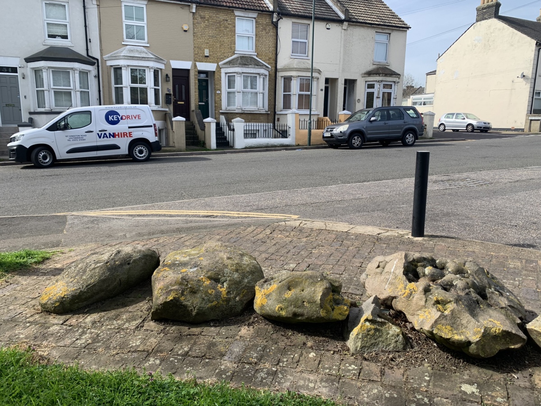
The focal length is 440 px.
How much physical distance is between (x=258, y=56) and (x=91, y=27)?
901 cm

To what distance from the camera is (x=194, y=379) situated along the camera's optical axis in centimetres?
265

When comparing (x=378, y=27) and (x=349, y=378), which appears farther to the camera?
(x=378, y=27)

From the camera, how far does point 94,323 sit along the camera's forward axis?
3.39 metres

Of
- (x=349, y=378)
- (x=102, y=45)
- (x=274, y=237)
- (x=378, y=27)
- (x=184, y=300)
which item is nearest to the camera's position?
(x=349, y=378)

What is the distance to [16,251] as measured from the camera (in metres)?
5.37

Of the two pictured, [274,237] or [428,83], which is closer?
[274,237]

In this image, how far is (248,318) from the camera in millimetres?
3416

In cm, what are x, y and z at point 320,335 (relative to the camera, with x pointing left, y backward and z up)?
(-37, -318, -97)

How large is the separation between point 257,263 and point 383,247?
1972mm

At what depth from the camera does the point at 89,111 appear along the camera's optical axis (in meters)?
15.5

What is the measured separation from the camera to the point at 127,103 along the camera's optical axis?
72.0ft

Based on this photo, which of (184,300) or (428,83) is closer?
(184,300)

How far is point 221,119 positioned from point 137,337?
21926mm

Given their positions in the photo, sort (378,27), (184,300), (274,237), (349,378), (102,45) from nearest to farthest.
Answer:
(349,378) → (184,300) → (274,237) → (102,45) → (378,27)

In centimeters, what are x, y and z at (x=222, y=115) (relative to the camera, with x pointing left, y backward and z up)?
(272, -2450, 490)

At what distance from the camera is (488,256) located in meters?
4.86

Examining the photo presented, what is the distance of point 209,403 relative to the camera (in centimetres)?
241

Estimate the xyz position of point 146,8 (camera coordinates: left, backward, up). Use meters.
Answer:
(6.35, -22.33, 9.95)

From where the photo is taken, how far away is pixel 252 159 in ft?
52.8

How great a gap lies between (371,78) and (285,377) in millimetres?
27866

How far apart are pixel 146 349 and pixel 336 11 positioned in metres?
28.1

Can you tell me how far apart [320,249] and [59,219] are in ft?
15.7
